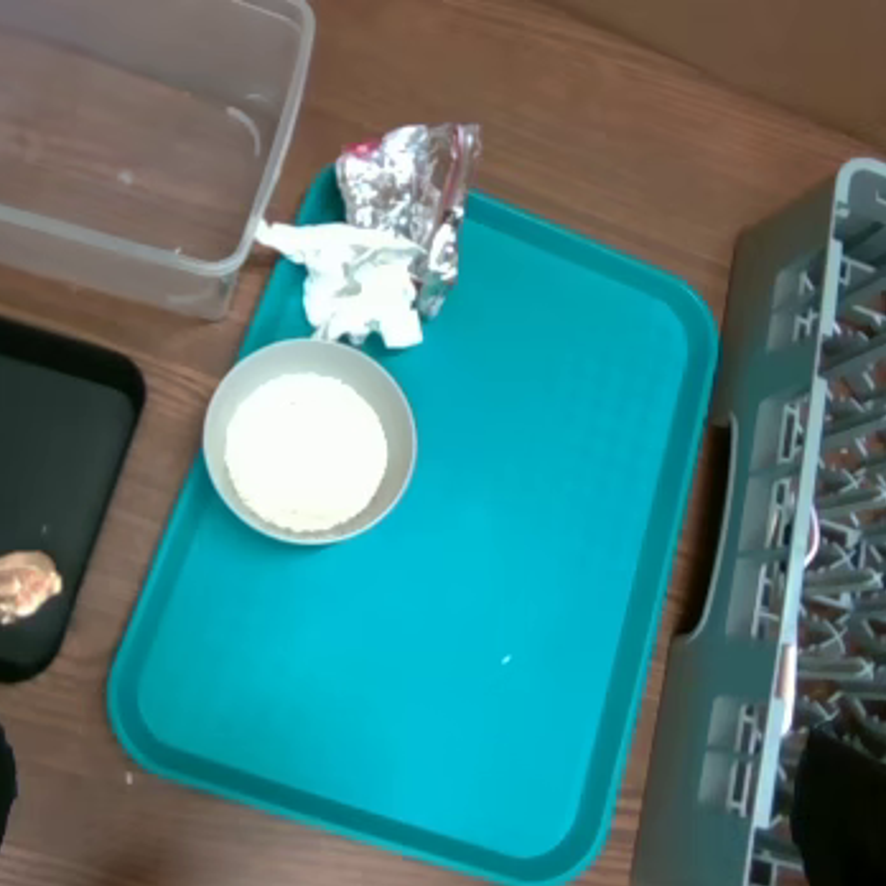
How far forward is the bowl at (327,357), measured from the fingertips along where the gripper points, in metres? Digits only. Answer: 0.402
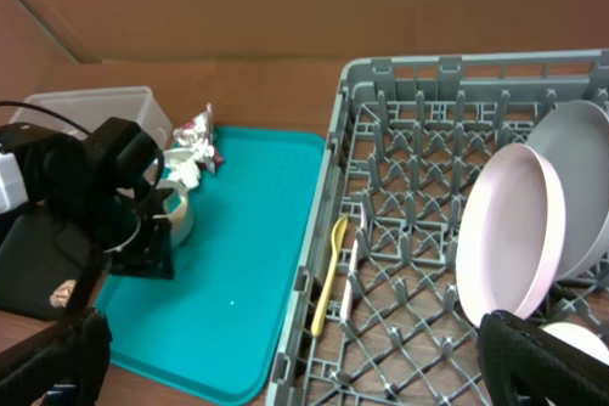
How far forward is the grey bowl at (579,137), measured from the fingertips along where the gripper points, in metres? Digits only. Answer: 0.311
